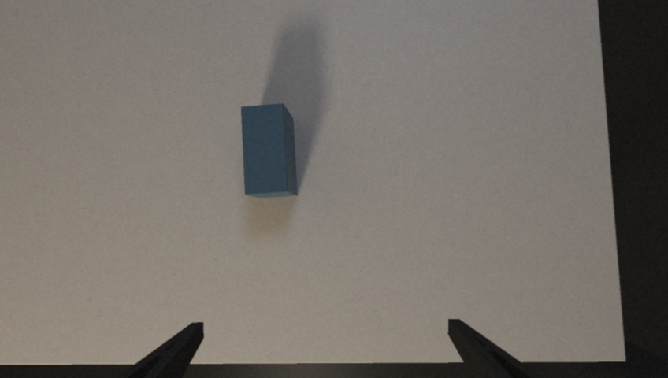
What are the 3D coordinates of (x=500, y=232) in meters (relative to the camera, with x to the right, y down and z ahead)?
(0.192, 0.050, 0.479)

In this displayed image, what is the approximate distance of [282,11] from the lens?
515 mm

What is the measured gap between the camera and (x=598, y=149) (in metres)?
0.478

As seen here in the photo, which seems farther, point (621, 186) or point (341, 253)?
point (621, 186)

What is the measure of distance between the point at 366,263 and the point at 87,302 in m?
0.341

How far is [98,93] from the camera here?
0.524 m

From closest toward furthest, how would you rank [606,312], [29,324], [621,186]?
[606,312] → [29,324] → [621,186]

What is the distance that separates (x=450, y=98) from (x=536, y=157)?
12.0 centimetres

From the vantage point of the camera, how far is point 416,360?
474 millimetres

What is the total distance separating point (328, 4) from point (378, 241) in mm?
296

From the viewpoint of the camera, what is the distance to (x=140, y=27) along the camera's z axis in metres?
0.526

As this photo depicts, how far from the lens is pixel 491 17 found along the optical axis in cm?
49.8

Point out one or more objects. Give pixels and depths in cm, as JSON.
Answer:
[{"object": "block", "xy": [269, 151], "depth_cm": 43.5}]

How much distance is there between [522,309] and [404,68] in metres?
0.311

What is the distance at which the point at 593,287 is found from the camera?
0.467 metres

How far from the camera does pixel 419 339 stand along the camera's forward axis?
0.476 metres

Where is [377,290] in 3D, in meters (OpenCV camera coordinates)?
(0.051, 0.118, 0.483)

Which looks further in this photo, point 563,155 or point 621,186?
point 621,186
